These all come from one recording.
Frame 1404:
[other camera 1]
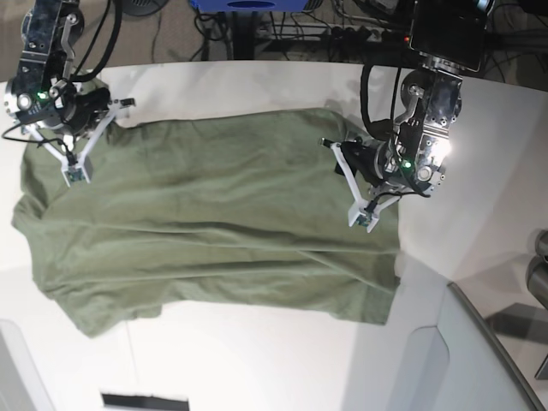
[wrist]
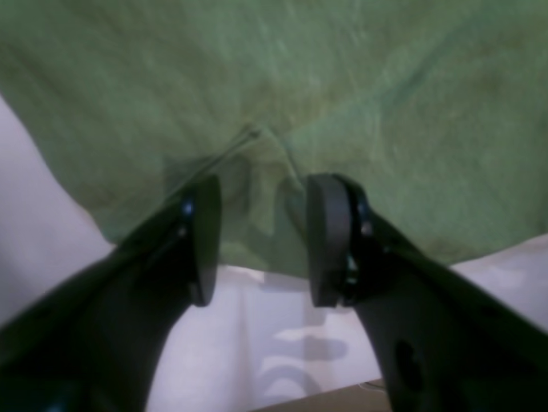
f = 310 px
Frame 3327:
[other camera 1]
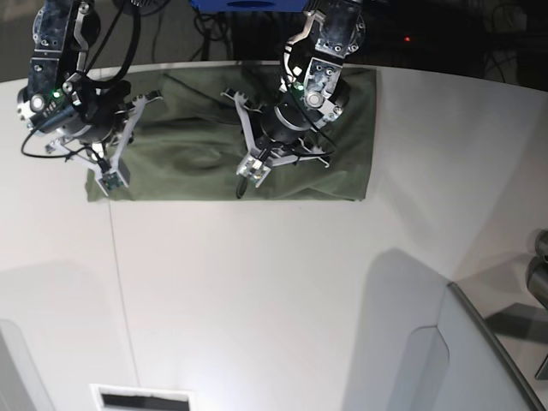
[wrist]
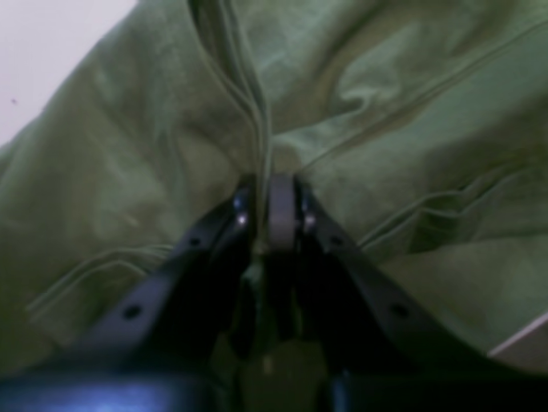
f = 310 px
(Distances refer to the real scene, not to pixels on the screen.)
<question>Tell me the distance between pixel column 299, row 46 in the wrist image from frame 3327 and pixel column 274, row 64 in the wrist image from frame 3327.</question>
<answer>1.1 cm</answer>
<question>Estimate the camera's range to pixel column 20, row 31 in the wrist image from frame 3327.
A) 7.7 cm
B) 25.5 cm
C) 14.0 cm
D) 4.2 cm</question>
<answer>C</answer>
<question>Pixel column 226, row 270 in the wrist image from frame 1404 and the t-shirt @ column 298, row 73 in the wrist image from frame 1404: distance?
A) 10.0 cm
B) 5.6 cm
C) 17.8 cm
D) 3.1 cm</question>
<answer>A</answer>
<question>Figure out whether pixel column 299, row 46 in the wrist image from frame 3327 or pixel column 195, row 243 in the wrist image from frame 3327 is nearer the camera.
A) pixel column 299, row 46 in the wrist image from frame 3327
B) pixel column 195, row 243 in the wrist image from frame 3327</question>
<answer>B</answer>
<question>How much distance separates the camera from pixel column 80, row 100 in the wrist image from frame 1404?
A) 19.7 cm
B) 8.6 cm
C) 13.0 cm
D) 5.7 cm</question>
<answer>C</answer>
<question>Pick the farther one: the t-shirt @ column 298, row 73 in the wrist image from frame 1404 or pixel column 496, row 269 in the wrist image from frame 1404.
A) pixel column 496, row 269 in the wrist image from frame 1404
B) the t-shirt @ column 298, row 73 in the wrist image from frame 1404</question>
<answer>A</answer>
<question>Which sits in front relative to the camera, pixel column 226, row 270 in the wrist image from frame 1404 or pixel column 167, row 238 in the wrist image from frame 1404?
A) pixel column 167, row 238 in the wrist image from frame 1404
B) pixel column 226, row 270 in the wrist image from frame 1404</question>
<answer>A</answer>
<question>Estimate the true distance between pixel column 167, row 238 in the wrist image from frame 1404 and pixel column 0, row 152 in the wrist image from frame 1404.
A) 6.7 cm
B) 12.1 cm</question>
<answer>B</answer>
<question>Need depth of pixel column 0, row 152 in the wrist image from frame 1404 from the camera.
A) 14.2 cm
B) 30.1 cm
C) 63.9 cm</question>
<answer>A</answer>
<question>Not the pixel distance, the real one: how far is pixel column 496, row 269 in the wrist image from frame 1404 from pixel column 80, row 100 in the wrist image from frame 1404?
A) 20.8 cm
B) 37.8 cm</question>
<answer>A</answer>
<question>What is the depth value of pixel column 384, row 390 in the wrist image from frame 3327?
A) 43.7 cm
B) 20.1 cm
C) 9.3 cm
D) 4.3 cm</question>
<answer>D</answer>
